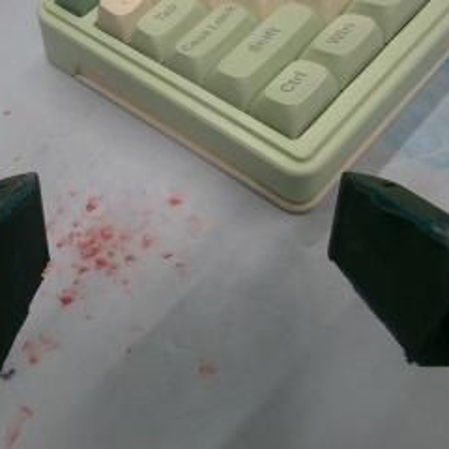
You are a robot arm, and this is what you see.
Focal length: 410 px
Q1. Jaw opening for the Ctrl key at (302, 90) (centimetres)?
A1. About 2.2 cm.

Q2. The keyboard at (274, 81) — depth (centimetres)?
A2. About 12.1 cm.

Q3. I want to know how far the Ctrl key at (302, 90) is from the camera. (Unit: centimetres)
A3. About 11.7 cm.

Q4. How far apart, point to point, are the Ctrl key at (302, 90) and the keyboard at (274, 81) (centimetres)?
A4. About 0.9 cm.

